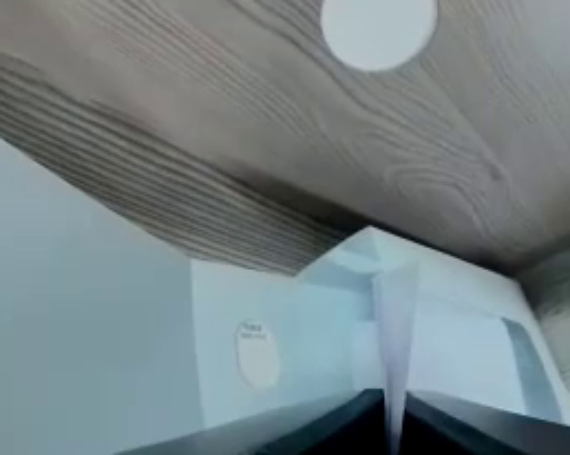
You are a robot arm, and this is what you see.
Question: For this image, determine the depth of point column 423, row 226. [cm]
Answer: 22.7 cm.

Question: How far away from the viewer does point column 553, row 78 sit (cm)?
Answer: 12.8 cm.

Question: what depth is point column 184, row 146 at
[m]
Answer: 0.174 m.

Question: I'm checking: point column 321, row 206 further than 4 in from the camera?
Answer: Yes.

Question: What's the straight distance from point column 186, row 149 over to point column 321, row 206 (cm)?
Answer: 8.6 cm.

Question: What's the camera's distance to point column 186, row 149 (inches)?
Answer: 6.9 in.

